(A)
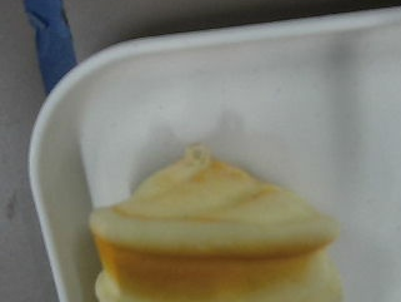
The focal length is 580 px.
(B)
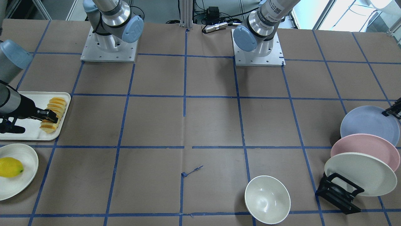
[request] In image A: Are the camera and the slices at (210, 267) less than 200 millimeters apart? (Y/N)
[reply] Y.
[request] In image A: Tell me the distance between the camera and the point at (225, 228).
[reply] Roughly 123 millimeters.
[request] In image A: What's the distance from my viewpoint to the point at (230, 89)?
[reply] Roughly 145 millimeters.
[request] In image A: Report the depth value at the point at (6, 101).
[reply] Roughly 153 millimeters.
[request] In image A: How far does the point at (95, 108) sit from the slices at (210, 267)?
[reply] Roughly 51 millimeters.
